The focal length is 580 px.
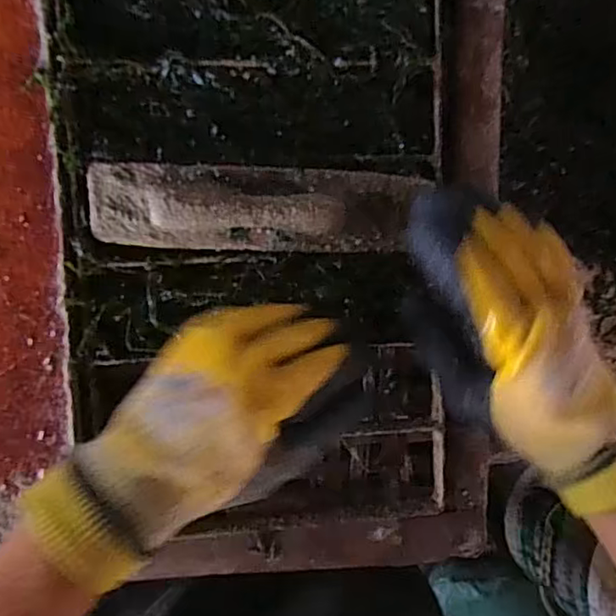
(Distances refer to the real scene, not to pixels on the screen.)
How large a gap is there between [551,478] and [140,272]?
27.1 cm

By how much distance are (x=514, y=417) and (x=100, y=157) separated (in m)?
0.282

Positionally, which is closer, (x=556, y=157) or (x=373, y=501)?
(x=373, y=501)

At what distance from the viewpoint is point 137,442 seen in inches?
11.11

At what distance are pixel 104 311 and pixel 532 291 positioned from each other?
0.249m

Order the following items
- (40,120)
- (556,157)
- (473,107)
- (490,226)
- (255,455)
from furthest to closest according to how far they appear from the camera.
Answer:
1. (556,157)
2. (473,107)
3. (40,120)
4. (490,226)
5. (255,455)

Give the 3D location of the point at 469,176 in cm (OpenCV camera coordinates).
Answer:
(10.8, -8.8, 38.5)

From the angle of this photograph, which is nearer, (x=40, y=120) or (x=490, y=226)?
(x=490, y=226)

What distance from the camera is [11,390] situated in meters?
0.355

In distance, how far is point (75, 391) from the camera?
357 mm

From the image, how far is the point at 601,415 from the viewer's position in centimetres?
31.5

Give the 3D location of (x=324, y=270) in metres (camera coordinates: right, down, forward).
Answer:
(0.010, -0.023, 0.358)

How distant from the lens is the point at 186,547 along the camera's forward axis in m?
0.397

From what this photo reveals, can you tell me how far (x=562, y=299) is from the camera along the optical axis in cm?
31.1

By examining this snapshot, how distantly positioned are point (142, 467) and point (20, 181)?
19.3 centimetres

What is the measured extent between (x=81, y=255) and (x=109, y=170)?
2.12 inches

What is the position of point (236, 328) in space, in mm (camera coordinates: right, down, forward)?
(-38, 11, 307)

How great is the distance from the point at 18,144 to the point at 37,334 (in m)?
0.114

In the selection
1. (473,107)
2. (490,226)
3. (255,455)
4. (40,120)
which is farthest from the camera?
(473,107)

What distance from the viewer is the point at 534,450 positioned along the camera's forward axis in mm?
323

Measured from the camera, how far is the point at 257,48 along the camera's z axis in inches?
13.97

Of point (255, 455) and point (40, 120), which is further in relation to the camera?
point (40, 120)

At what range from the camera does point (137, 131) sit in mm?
350
